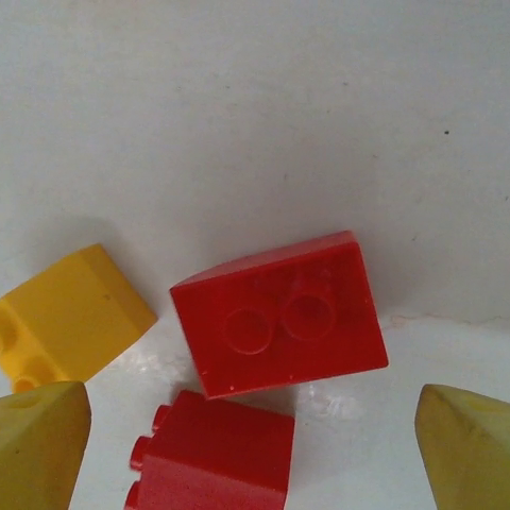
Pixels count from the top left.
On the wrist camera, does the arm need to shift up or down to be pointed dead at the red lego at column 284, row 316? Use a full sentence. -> For pointing at the red lego at column 284, row 316, the required shift in the wrist image is up.
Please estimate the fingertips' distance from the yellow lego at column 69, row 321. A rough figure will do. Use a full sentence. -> The distance from the fingertips to the yellow lego at column 69, row 321 is 56 millimeters.
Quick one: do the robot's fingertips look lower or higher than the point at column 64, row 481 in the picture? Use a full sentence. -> The robot's fingertips are higher in the picture.
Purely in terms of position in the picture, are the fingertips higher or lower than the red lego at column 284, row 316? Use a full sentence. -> In the picture, the fingertips appear lower than the red lego at column 284, row 316.
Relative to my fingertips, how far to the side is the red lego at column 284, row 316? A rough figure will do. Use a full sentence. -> The lateral move that lines the hand up with the red lego at column 284, row 316 is 7 millimeters right.
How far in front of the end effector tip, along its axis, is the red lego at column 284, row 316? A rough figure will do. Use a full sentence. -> Ignoring sideways offset, the red lego at column 284, row 316 is ahead of the fingertips along the tool axis by 15 millimeters.
